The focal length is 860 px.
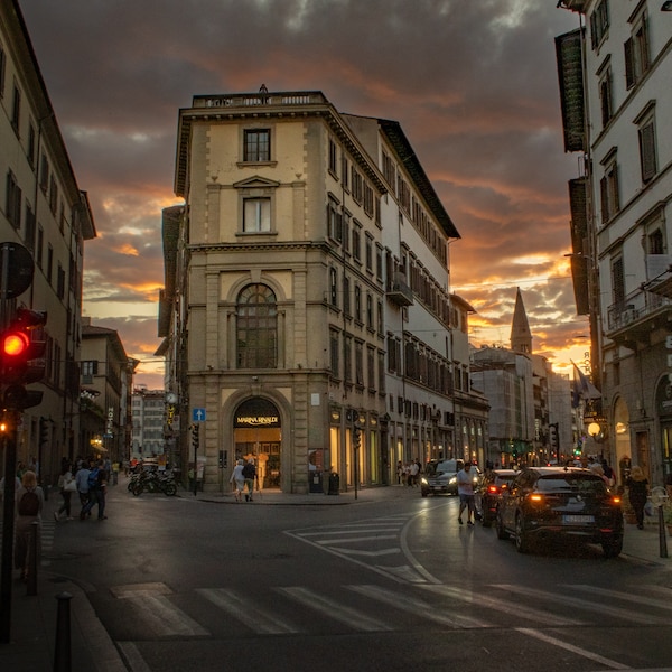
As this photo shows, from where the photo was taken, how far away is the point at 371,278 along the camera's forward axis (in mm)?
52875

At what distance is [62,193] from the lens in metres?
49.7

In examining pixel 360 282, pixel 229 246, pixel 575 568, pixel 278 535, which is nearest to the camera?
pixel 575 568

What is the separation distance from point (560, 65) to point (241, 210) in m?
16.3

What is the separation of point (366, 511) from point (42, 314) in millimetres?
21993

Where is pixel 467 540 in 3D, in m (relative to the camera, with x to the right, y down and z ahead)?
(2.95, 4.58, 19.36)

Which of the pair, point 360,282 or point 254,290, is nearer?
point 254,290

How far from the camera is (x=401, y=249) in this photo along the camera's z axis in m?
62.2

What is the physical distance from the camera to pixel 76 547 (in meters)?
18.2

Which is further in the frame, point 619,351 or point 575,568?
point 619,351

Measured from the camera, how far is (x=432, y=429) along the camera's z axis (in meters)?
70.0

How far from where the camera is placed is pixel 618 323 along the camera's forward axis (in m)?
26.2

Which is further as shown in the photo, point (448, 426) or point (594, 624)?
point (448, 426)

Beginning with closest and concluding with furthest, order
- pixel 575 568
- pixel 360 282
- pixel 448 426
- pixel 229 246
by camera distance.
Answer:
pixel 575 568, pixel 229 246, pixel 360 282, pixel 448 426

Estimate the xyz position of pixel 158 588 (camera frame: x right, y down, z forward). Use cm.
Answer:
(-251, 357, 1220)

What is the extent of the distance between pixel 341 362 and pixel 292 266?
6.27 m

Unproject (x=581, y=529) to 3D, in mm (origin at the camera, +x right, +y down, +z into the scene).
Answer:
(4686, 3683, 16469)

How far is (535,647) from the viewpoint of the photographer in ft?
27.1

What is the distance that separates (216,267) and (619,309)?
21580 mm

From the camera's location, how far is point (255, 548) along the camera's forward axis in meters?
17.6

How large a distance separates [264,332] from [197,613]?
31.7 m

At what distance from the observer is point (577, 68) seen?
37000 millimetres

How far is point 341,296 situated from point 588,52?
58.6 ft
